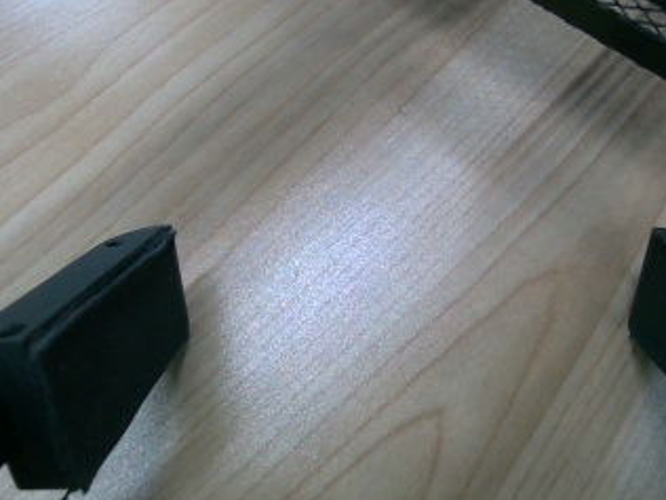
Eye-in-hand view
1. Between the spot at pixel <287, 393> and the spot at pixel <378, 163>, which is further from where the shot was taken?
the spot at pixel <378, 163>
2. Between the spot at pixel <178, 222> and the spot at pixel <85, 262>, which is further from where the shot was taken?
the spot at pixel <178, 222>
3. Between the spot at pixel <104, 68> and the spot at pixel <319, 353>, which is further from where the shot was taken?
the spot at pixel <104, 68>
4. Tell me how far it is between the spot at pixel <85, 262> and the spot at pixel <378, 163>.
3.5 inches
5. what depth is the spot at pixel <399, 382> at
4.7 inches
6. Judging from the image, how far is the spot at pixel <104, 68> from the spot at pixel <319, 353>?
4.8 inches
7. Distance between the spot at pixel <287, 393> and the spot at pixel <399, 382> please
1.1 inches
